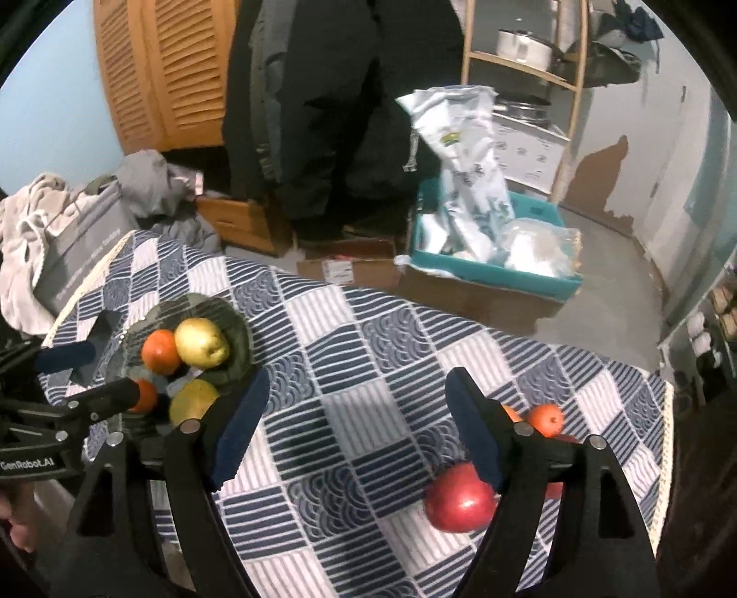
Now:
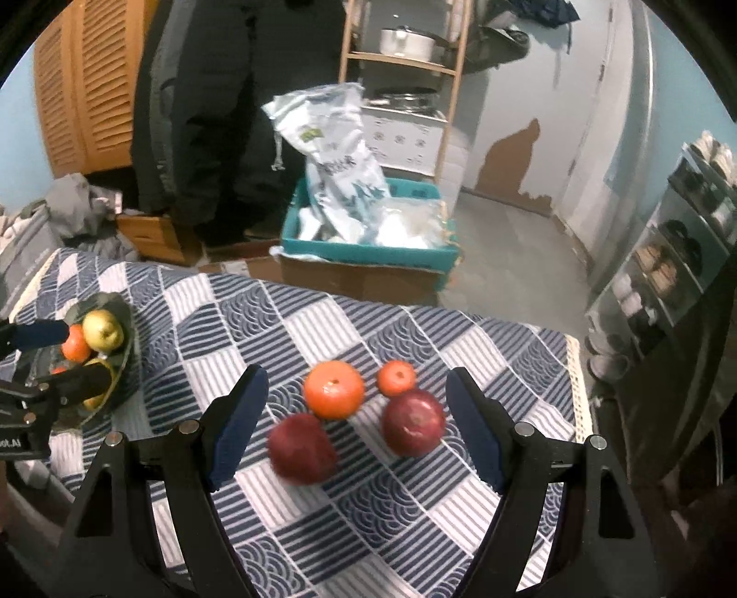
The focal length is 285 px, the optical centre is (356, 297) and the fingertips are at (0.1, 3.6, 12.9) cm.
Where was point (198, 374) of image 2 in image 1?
[340, 411]
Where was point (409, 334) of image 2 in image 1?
[553, 375]
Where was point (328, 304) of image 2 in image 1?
[484, 337]
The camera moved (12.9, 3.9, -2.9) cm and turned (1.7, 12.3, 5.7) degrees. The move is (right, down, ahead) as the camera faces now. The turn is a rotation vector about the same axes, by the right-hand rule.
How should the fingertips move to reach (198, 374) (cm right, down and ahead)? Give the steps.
Same point in image 1: (340, 411)
Lens distortion: too large to triangulate
Depth by eye: about 30.2 cm
Right of the camera: about -19.3 cm
Down from the camera: about 9.4 cm
Offset = (right, down, depth) - fingertips = (-19.3, 9.4, 30.2) - (0.1, 3.6, 12.9) = (-19.4, 5.8, 17.3) cm
Is that point where the fingertips would close? no
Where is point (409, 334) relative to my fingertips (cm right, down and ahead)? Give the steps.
Same point in image 1: (553, 375)
Lens distortion: too large to triangulate
Depth by eye: about 37.3 cm
Right of the camera = (x - centre x) * depth / focal length = (409 - 356) * 37.3 / 285 = 6.9 cm
Down from the camera = (y - centre y) * depth / focal length = (334 - 297) * 37.3 / 285 = 4.8 cm
Offset = (right, down, depth) - fingertips = (6.9, 4.8, 37.3) - (0.1, 3.6, 12.9) = (6.8, 1.2, 24.4) cm
Is that point where the fingertips would close? no
